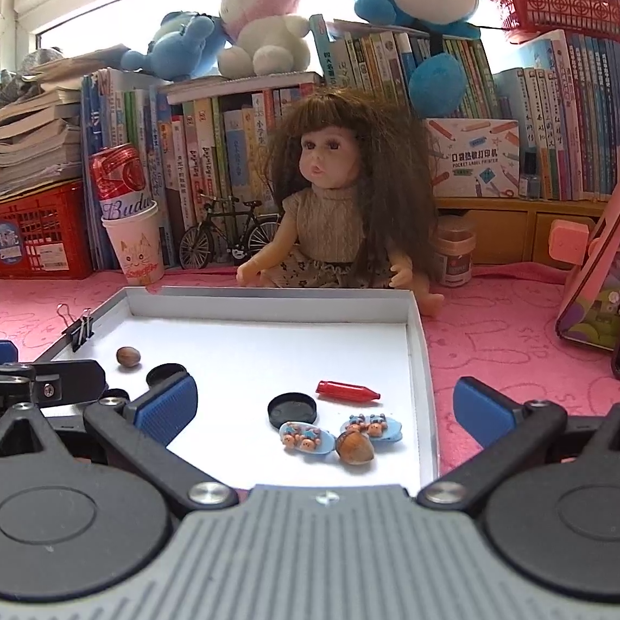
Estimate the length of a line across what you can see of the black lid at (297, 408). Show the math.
True size ≈ 3.4 cm
Opposite edges: (267, 414), (316, 405)
Size in pixels = √((316 - 267)² + (414 - 405)²) = 50 px
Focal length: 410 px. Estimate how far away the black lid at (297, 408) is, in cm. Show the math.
Distance from the camera = focal length × true size / size in pixels = 410 × 3.4 / 50 = 27.9 cm
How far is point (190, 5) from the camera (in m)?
0.59
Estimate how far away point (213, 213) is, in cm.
53.6
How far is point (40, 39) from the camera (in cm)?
65.0
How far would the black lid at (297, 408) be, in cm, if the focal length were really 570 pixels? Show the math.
Distance from the camera = focal length × true size / size in pixels = 570 × 3.4 / 50 = 38.8 cm
